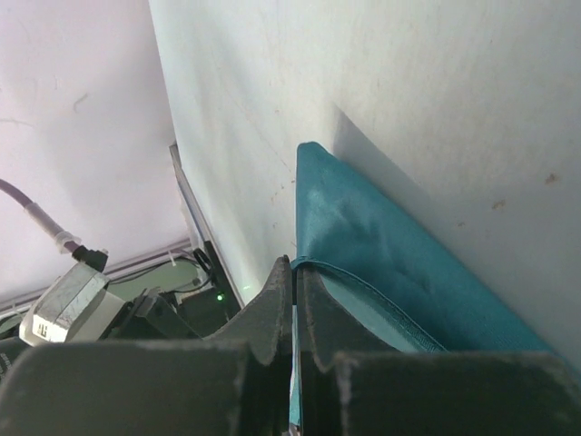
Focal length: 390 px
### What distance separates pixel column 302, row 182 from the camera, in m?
0.154 metres

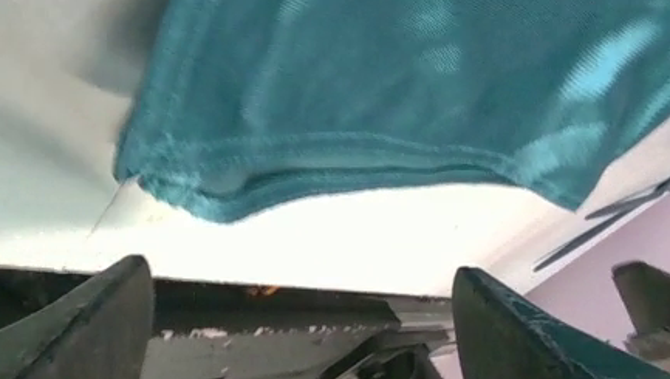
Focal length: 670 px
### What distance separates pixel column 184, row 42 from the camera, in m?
0.111 metres

